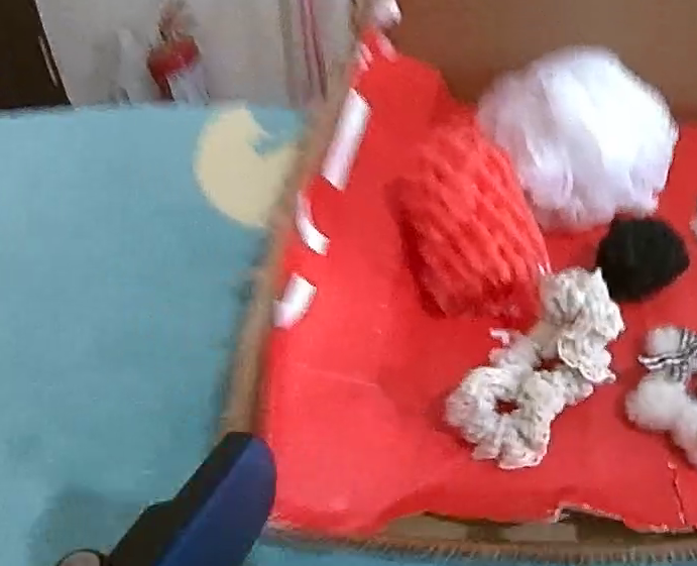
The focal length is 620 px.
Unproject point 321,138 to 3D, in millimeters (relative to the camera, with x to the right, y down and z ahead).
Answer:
(-13, -59, 253)

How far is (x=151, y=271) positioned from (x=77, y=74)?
1.522 m

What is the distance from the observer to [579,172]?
25.2 cm

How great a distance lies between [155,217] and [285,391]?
0.166 m

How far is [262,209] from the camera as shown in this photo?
32.5cm

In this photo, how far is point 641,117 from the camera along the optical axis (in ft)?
0.818

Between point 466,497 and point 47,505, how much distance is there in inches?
6.99

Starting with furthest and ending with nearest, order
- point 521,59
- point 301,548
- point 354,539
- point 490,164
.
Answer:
point 521,59 > point 490,164 > point 301,548 > point 354,539

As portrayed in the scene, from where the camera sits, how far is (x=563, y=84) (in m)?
0.248

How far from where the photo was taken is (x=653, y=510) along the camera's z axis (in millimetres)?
188

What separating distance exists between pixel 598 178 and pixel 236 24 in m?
1.285

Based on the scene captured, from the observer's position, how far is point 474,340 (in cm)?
25.3

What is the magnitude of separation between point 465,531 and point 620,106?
0.191m

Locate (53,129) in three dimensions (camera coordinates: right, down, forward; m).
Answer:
(-0.223, -0.105, 0.410)

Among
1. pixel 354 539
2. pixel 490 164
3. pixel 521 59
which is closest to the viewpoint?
pixel 354 539

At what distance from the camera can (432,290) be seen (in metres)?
0.256

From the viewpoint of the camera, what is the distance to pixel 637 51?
300 mm

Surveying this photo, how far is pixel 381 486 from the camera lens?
0.695ft

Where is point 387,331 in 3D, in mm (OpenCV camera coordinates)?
(15, 19, 245)

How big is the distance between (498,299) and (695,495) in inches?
4.32

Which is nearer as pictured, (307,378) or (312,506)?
(312,506)

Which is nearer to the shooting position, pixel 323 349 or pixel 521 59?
pixel 323 349

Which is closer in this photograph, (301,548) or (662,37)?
(301,548)
